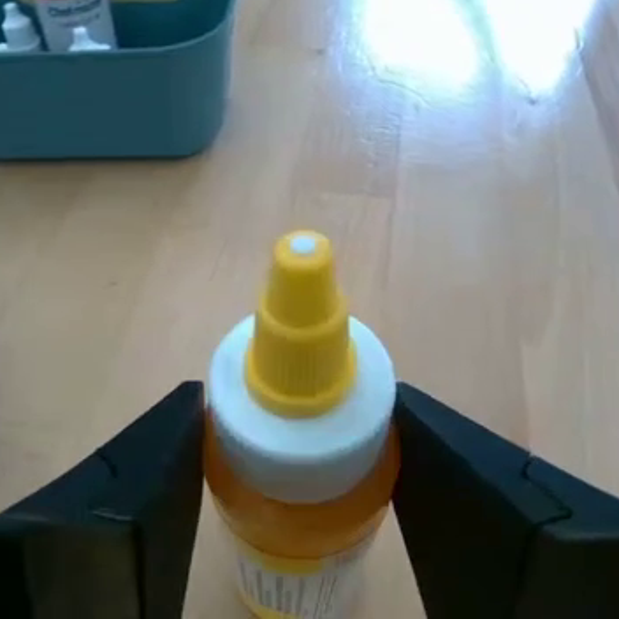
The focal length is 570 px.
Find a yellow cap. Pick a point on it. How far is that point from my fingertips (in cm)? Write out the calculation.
Where the fingertips would meet: at (292, 407), depth ≈ 11.0 cm
Yellow cap: at (301, 349), depth ≈ 7.6 cm
Forward = object depth - fingertip depth = 7.6 - 11.0 = -3.4 cm
Right of the fingertips ≈ -0.2 cm
Down from the fingertips ≈ -1.4 cm
Straight-line distance = sqrt(forward^2 + right^2 + down^2) = sqrt((-3.4)^2 + (-0.2)^2 + (-1.4)^2) = 3.7 cm
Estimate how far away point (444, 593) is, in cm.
7.8
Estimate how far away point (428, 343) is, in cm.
19.9
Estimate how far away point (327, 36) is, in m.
0.348
